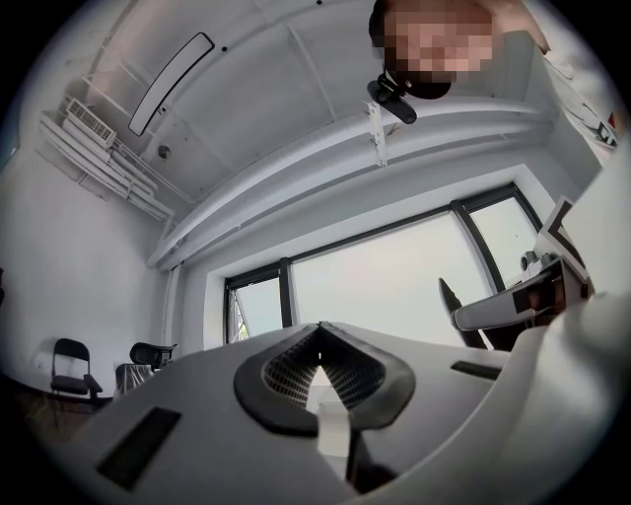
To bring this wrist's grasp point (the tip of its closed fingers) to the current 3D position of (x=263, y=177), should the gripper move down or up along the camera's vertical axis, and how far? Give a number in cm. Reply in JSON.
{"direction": "up", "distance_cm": 52.0}

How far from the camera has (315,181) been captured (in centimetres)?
95.2

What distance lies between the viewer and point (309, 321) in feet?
4.03

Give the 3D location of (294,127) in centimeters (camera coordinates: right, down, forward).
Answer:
(-27.9, -153.5, 152.7)

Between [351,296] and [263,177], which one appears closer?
[263,177]

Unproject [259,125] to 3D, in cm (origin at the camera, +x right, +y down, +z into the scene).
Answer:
(-69.1, -152.4, 142.6)

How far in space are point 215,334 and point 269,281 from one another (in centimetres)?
87.2

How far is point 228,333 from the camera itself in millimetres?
1433

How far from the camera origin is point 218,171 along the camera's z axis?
1.81m

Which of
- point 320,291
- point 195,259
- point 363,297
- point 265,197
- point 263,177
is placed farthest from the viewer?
point 195,259

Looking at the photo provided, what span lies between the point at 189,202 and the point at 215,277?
1.51 metres

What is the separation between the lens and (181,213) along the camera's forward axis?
190.4cm

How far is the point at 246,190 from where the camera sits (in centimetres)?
102.9

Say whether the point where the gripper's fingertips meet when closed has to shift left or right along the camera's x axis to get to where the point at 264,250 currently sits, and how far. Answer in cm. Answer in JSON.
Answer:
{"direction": "left", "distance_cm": 45.9}

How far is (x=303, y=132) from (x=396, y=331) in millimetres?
2347

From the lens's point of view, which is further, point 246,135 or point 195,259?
point 195,259

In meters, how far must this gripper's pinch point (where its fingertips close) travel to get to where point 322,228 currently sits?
1.01

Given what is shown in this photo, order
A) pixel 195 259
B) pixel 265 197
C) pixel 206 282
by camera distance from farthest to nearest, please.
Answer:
1. pixel 195 259
2. pixel 206 282
3. pixel 265 197

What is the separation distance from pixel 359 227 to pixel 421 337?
0.98 meters

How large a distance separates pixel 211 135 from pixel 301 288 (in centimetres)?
215.6

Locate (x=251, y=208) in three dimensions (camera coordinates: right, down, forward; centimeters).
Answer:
(-49.0, -32.2, 105.0)

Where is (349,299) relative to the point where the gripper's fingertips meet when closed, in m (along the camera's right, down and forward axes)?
(0.260, 0.343, 1.067)

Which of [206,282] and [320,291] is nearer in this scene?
[320,291]

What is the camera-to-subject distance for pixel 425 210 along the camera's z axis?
1.07 m

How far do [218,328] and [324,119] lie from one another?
2770mm

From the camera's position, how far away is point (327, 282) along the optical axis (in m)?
1.30

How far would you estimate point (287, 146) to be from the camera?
0.76 metres
